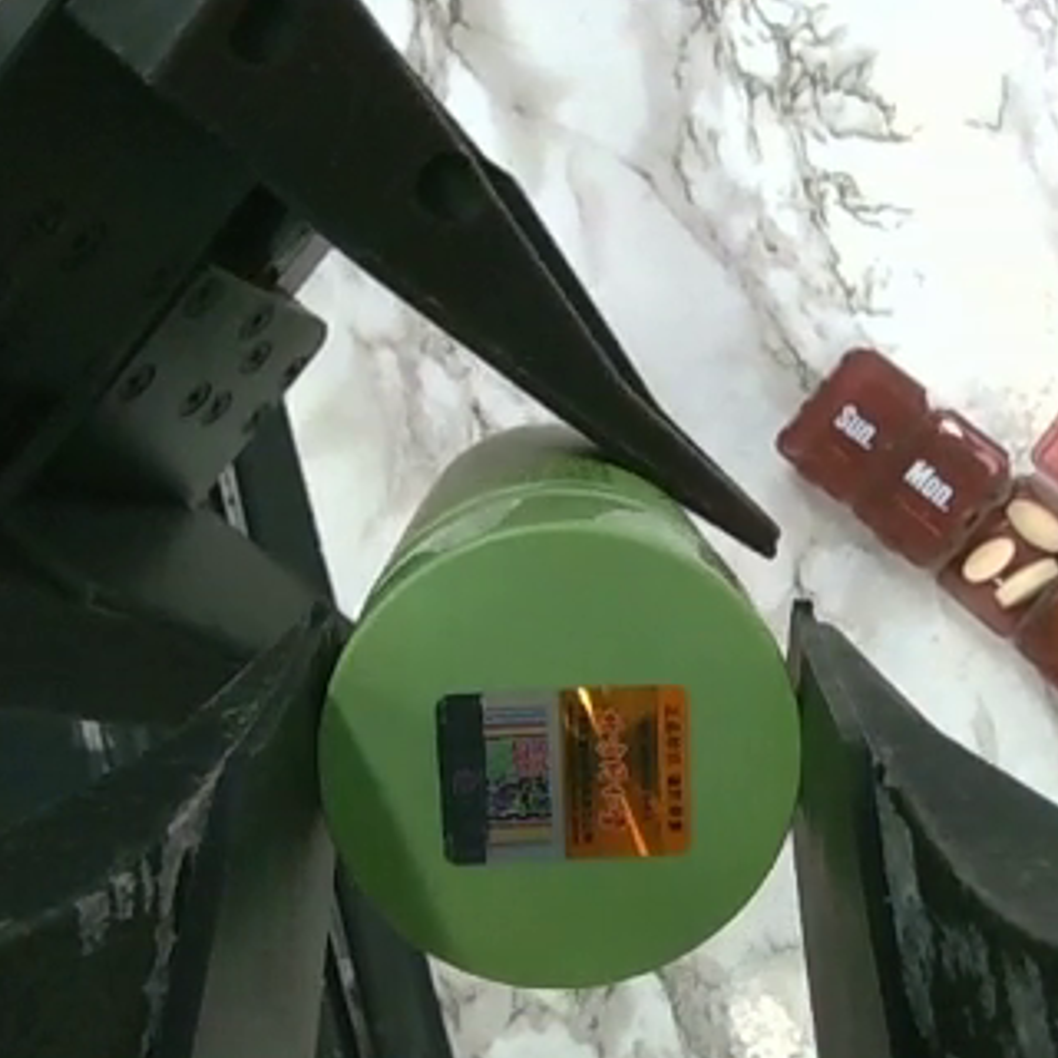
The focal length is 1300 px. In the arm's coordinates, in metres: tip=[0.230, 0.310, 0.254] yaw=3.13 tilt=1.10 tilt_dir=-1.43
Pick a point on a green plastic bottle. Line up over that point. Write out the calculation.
Green plastic bottle: at (563, 745)
Where the gripper would land: (574, 651)
Error right in the image ≈ 0.005 m
Error up in the image ≈ -0.011 m
Image right, in the arm's axes = (cos(yaw), sin(yaw)) = (cos(3.13), sin(3.13)) = (-1.000, 0.012)
Image up, in the arm's axes = (-sin(yaw), cos(yaw)) = (-0.012, -1.000)
Move = error right × image right + error up × image up = 0.005 × (-1.000, 0.012) + (-0.011) × (-0.012, -1.000) = (-0.005, 0.011) m
Goal = tip + move = (0.230, 0.310) + (-0.005, 0.011) = (0.225, 0.321) m
Length of the move = √((-0.005)² + 0.011²) = 0.012 m
Lined up before moving (within 0.02 m)? 0.012 < 0.02, so yes
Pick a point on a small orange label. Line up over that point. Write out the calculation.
Small orange label: at (629, 735)
Where the gripper would land: (574, 651)
Error right in the image ≈ 0.011 m
Error up in the image ≈ -0.010 m
Image right, in the arm's axes = (cos(yaw), sin(yaw)) = (cos(3.13), sin(3.13)) = (-1.000, 0.012)
Image up, in the arm's axes = (-sin(yaw), cos(yaw)) = (-0.012, -1.000)
Move = error right × image right + error up × image up = 0.011 × (-1.000, 0.012) + (-0.010) × (-0.012, -1.000) = (-0.011, 0.010) m
Goal = tip + move = (0.230, 0.310) + (-0.011, 0.010) = (0.219, 0.320) m
Length of the move = √((-0.011)² + 0.010²) = 0.015 m
Lined up before moving (within 0.02 m)? 0.015 < 0.02, so yes
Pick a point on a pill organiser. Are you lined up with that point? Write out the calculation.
Pill organiser: at (1019, 540)
Where the gripper would land: (574, 651)
Error right in the image ≈ 0.050 m
Error up in the image ≈ 0.043 m
Image right, in the arm's axes = (cos(yaw), sin(yaw)) = (cos(3.13), sin(3.13)) = (-1.000, 0.012)
Image up, in the arm's axes = (-sin(yaw), cos(yaw)) = (-0.012, -1.000)
Move = error right × image right + error up × image up = 0.050 × (-1.000, 0.012) + 0.043 × (-0.012, -1.000) = (-0.051, -0.042) m
Goal = tip + move = (0.230, 0.310) + (-0.051, -0.042) = (0.179, 0.268) m
Length of the move = √((-0.051)² + (-0.042)²) = 0.066 m
Lined up (within 0.02 m)? 0.066 ≥ 0.02, so no
